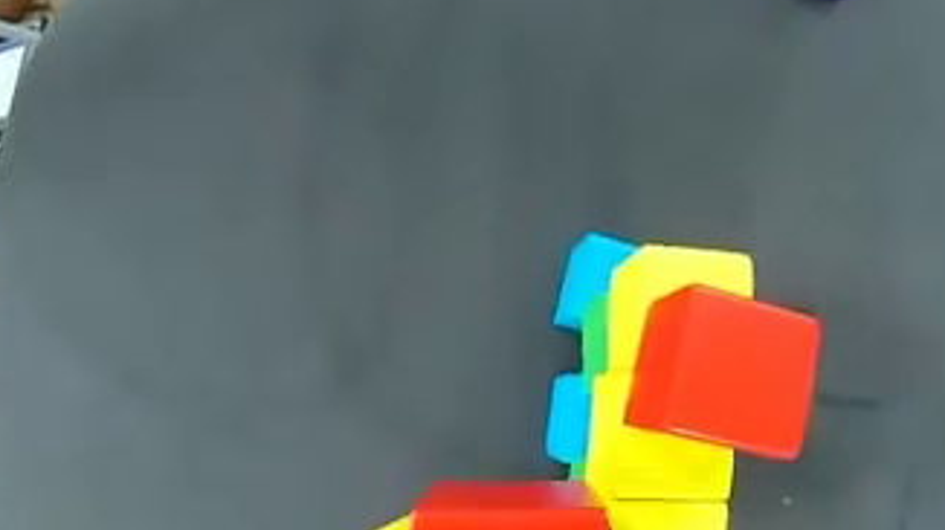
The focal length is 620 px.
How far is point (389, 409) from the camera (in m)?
0.219
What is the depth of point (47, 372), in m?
0.201
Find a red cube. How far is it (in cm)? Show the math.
Pixel: (729, 360)
Edge pixels: (711, 440), (744, 299)
Apparent size = √((744 − 711)² + (440 − 299)²) = 145 px
Real size ≈ 2.8 cm
Depth = focal length × real size ÷ apparent size = 620 × 2.8 ÷ 145 = 12.0 cm
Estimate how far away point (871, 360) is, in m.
0.245
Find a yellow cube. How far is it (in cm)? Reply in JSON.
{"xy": [659, 267], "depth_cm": 14.5}
